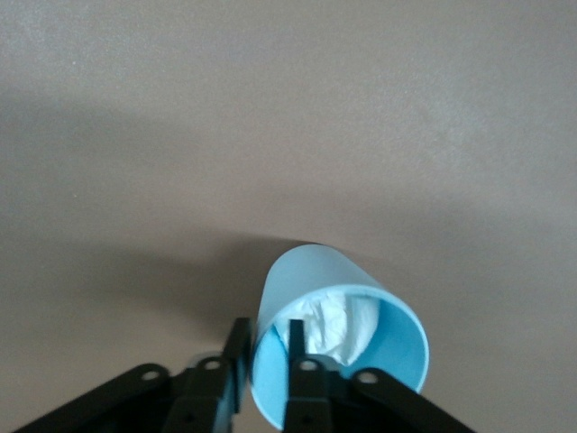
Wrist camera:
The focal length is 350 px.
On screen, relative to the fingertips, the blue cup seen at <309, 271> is higher.
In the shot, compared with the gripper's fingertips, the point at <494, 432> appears lower.
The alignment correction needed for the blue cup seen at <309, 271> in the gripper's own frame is 1.9 cm to the right and 3.7 cm up.
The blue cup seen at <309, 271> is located 4.3 cm from the end effector's fingertips.
